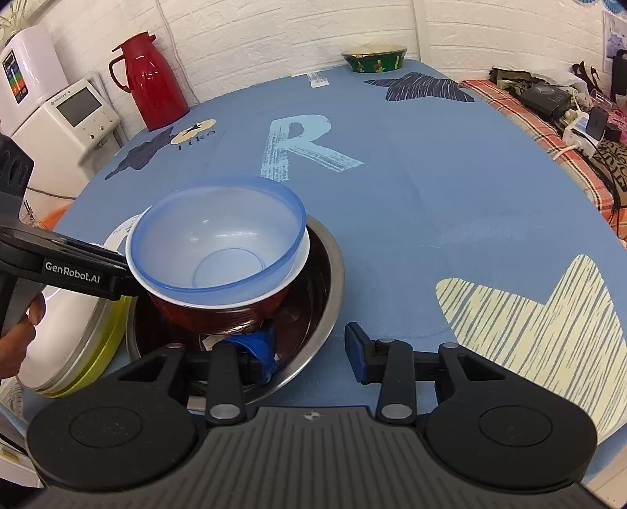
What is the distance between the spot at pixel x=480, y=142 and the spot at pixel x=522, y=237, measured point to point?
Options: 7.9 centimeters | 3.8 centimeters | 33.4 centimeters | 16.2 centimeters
16.2 centimeters

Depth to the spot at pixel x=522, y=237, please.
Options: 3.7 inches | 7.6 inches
7.6 inches

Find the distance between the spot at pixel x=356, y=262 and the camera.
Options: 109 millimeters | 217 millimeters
217 millimeters

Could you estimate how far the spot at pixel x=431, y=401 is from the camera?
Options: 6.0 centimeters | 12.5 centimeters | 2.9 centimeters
12.5 centimeters

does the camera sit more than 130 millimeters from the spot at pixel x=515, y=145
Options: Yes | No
Yes

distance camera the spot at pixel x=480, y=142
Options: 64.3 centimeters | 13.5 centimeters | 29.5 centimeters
29.5 centimeters

